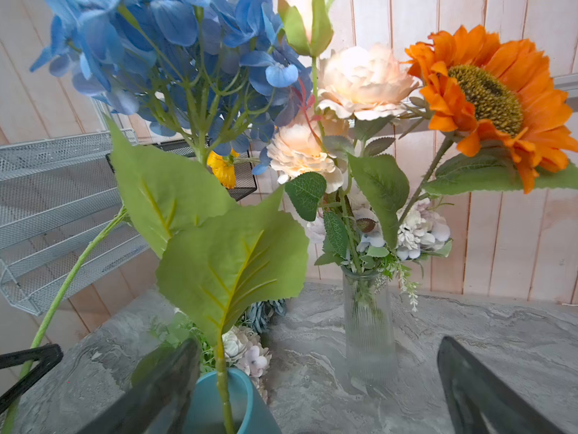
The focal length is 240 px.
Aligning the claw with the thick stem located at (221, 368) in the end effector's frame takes 76 millimetres left and 108 millimetres down.
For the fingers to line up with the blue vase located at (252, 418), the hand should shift 45 millimetres left.
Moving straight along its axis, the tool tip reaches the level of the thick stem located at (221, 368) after 63 millimetres.
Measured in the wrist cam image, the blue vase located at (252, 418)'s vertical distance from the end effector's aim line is 118 millimetres down.
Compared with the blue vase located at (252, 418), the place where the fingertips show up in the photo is higher.
